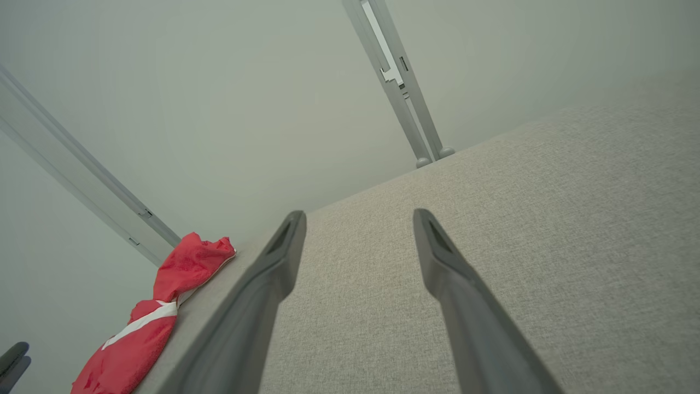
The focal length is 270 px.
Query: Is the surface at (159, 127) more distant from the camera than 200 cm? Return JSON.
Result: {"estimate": false}
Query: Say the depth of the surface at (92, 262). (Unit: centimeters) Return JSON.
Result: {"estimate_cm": 77.8}
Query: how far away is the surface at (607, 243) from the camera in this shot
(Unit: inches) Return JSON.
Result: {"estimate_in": 7.8}
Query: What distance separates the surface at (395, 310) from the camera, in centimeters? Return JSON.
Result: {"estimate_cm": 24.8}
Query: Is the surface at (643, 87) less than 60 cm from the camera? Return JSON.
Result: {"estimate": true}
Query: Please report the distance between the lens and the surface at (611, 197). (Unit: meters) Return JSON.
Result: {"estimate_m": 0.226}
